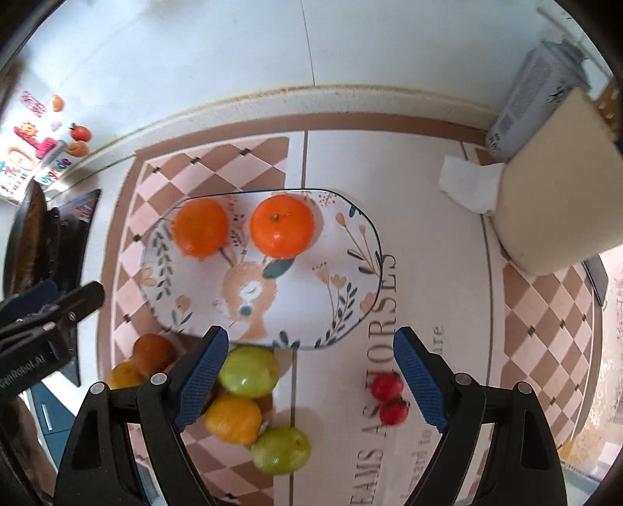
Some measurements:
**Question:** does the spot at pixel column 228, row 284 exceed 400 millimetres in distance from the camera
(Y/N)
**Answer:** N

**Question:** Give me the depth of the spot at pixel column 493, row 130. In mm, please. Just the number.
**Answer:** 232

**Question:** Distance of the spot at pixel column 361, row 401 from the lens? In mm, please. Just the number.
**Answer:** 215

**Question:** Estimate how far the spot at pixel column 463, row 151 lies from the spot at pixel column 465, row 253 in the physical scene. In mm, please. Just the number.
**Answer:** 154

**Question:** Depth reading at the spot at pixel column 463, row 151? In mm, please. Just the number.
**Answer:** 261

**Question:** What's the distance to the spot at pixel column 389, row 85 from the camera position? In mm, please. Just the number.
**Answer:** 242

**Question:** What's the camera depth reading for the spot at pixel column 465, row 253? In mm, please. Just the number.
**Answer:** 234

